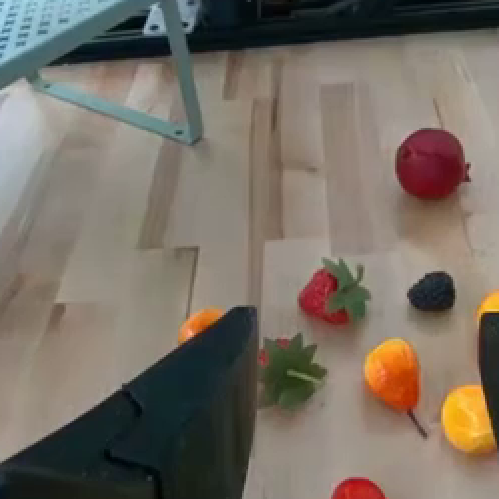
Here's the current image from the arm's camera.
Reading the photo left to right like a line of English text, do you come to the dark berry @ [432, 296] before or after the photo's centre?
A) before
B) after
B
Compared with the spot now at the image centre, does the dark berry slip out of the picture later or earlier when the camera turns left?
A) later
B) earlier
B
